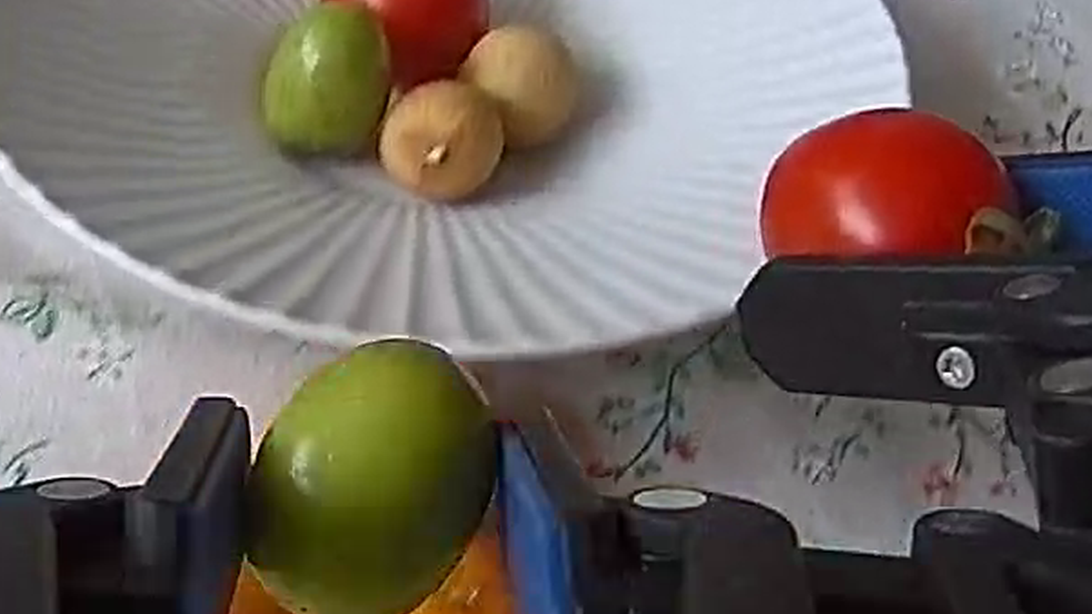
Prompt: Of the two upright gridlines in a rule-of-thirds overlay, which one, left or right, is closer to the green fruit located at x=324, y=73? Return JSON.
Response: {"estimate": "left"}

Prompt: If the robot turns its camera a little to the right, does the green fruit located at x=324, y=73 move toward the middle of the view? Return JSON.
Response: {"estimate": "no"}

